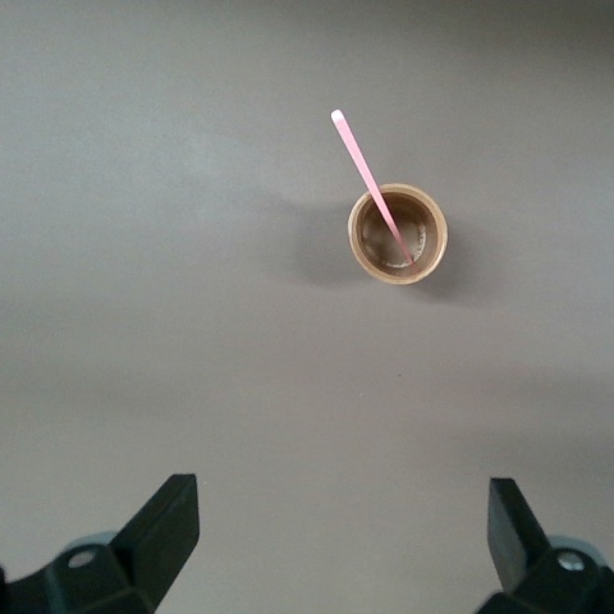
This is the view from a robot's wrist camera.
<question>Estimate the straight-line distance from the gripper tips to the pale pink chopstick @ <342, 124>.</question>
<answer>around 240 millimetres</answer>
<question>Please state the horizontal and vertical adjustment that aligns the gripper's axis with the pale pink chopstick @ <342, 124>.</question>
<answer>13 millimetres left; 160 millimetres up</answer>
